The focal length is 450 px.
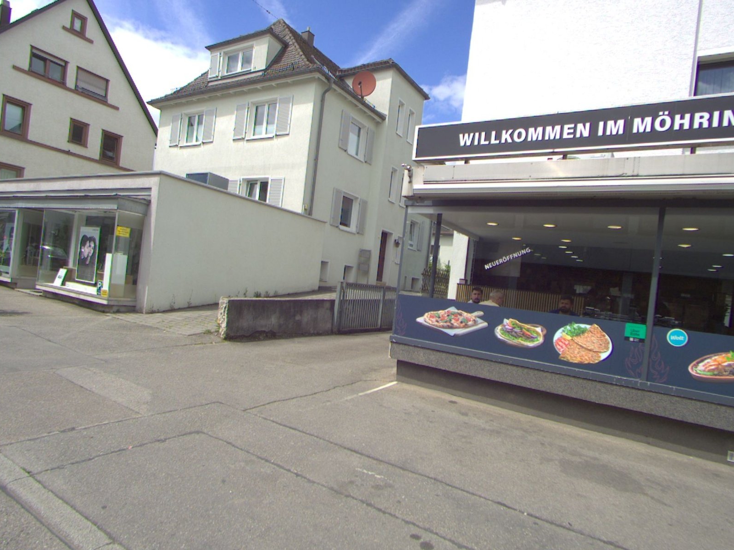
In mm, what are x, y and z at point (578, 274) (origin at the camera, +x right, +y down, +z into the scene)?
(6939, -5, 14917)

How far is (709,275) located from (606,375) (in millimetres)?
10725

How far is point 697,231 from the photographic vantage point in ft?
20.3

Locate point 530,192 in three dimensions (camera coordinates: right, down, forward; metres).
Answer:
(1.95, -0.95, 5.46)

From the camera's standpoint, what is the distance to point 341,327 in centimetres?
1149

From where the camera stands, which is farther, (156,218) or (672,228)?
(156,218)

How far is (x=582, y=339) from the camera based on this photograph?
5393mm

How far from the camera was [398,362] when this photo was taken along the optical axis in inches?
263

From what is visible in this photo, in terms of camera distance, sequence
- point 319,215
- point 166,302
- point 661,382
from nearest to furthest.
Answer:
point 661,382, point 166,302, point 319,215

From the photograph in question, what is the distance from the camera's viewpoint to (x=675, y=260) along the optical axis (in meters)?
10.7

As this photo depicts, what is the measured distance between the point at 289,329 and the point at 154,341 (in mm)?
3004

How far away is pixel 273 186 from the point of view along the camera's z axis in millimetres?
16318

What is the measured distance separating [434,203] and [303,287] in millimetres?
8762

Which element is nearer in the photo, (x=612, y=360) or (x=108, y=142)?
(x=612, y=360)

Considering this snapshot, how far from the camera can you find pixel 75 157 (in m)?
22.6

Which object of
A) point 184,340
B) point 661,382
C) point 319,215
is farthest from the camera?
point 319,215

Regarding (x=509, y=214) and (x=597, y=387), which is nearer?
(x=597, y=387)

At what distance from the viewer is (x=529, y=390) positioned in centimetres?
569

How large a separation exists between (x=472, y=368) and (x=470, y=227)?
2.94 meters

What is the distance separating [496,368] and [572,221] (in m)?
2.40

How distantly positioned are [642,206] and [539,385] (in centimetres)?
231

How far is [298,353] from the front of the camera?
8306mm

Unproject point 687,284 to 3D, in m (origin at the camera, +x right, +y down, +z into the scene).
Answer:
(9.41, 0.28, 13.37)
